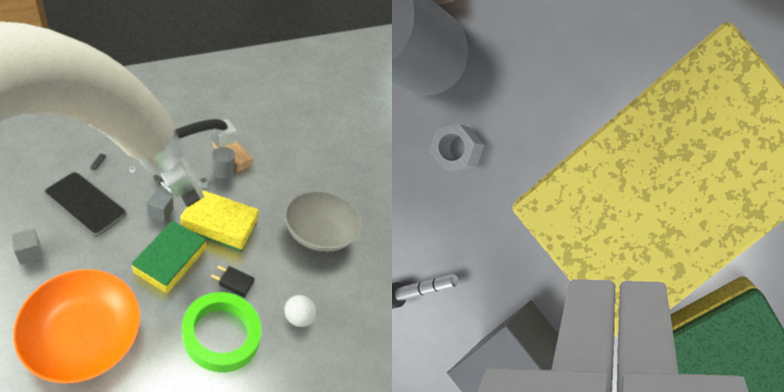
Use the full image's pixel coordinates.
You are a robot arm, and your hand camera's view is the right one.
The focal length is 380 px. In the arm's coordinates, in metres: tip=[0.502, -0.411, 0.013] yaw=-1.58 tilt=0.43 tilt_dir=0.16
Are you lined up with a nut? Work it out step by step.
Nut: pixel (445, 143)
Where the gripper would land: (625, 273)
Offset right in the image ≈ -0.088 m
Offset up in the image ≈ 0.050 m
Image right, in the arm's axes = (cos(yaw), sin(yaw)) = (cos(-1.58), sin(-1.58)) = (-0.009, -1.000)
Image up, in the arm's axes = (-sin(yaw), cos(yaw)) = (1.000, -0.009)
Move = offset right · image right + offset up · image up = -0.088 · (-0.009, -1.000) + 0.050 · (1.000, -0.009) = (0.051, 0.088) m
New position = tip + move = (0.502, -0.411) + (0.051, 0.088) = (0.553, -0.323) m
Distance to move = √(0.051² + 0.088²) = 0.102 m
Lined up (within 0.02 m)? 0.102 ≥ 0.02, so no
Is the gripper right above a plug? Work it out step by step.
Plug: pixel (400, 294)
Where the gripper would land: (625, 273)
Offset right in the image ≈ -0.108 m
Offset up in the image ≈ -0.022 m
Image right, in the arm's axes = (cos(yaw), sin(yaw)) = (cos(-1.58), sin(-1.58)) = (-0.009, -1.000)
Image up, in the arm's axes = (-sin(yaw), cos(yaw)) = (1.000, -0.009)
Move = offset right · image right + offset up · image up = -0.108 · (-0.009, -1.000) + (-0.022) · (1.000, -0.009) = (-0.021, 0.108) m
New position = tip + move = (0.502, -0.411) + (-0.021, 0.108) = (0.481, -0.303) m
Distance to move = √((-0.021)² + 0.108²) = 0.110 m
Lined up (within 0.02 m)? 0.110 ≥ 0.02, so no
